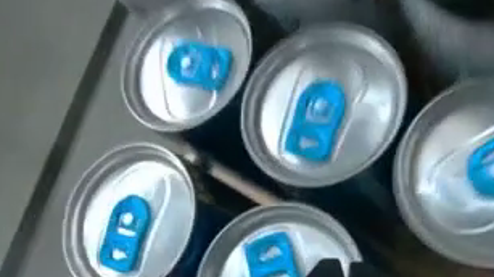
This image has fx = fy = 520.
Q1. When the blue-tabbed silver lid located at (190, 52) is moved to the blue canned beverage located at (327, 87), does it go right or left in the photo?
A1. right

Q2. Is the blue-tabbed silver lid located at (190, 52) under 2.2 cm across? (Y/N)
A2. N

